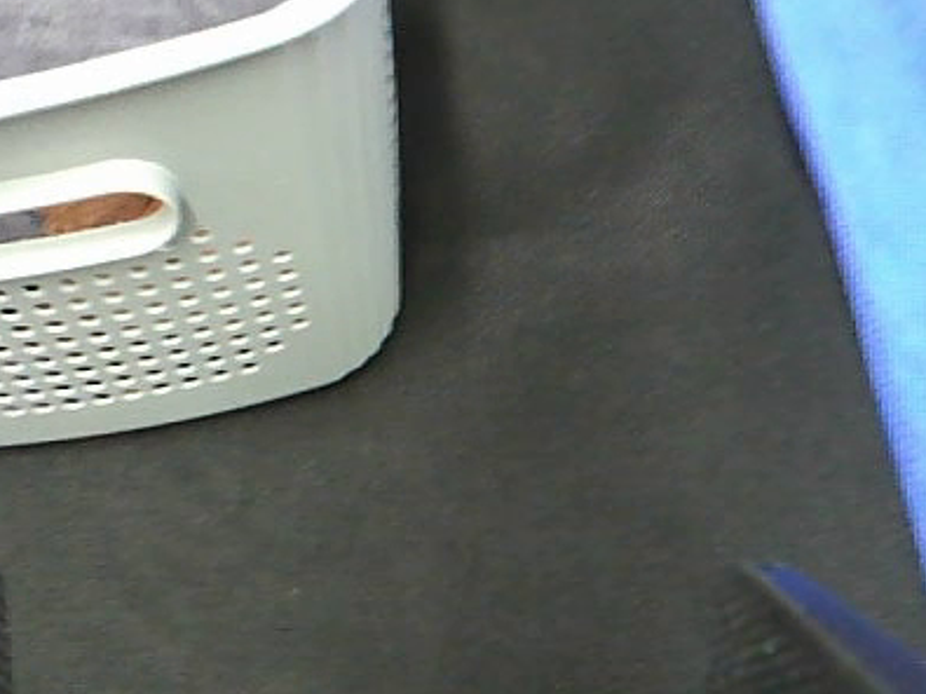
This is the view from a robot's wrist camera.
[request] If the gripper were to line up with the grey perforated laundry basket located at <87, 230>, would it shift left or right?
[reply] left
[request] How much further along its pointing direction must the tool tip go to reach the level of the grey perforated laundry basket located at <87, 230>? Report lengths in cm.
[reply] 20.3 cm
